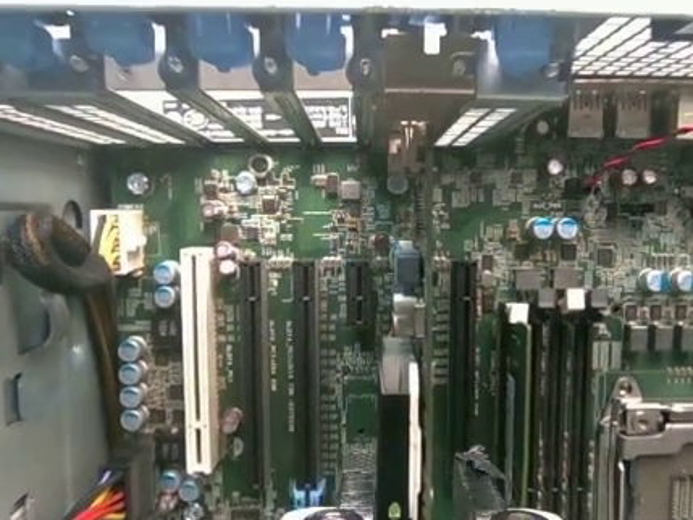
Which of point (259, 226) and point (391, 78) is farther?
point (259, 226)

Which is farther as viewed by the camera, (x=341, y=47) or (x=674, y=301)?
(x=674, y=301)

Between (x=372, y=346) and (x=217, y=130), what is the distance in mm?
101

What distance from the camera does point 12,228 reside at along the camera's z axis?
7.61 inches

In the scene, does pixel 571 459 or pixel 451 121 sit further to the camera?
pixel 571 459

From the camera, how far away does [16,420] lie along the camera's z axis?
198mm

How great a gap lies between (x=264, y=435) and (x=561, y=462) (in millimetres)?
120

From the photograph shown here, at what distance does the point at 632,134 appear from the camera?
0.23 metres

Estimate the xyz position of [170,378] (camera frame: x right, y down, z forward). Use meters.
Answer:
(-0.069, 0.047, 0.255)

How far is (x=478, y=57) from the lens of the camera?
13.7cm

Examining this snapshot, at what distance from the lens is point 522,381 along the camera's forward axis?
0.732ft

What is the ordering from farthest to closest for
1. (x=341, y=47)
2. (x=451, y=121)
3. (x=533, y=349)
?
1. (x=533, y=349)
2. (x=451, y=121)
3. (x=341, y=47)

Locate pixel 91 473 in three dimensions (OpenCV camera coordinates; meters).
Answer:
(-0.097, 0.081, 0.244)

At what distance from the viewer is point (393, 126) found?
18.3 centimetres

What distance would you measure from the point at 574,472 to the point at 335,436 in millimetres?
98

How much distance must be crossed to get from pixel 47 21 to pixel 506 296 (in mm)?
182

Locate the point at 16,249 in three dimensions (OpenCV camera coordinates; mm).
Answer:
(-95, -3, 189)

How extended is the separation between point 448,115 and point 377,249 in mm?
95

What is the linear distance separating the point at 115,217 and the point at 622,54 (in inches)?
6.88

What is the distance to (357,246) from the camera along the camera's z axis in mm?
250

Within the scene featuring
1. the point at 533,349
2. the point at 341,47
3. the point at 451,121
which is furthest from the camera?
the point at 533,349

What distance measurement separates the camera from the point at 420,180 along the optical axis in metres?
0.25

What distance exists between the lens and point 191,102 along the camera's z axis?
15.6cm
